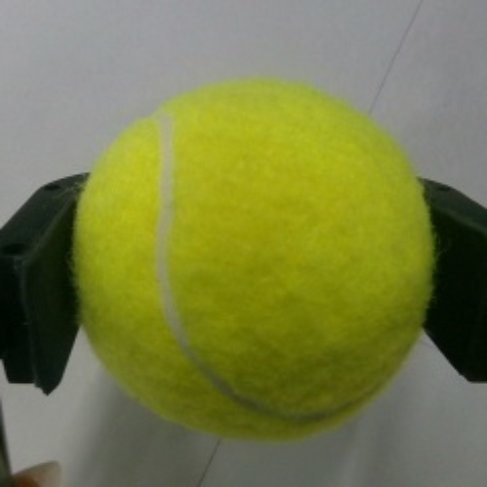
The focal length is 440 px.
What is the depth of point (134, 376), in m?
0.062
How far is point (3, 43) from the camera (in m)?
0.175
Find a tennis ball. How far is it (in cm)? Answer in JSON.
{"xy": [252, 242], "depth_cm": 5.0}
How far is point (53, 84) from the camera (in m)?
0.169
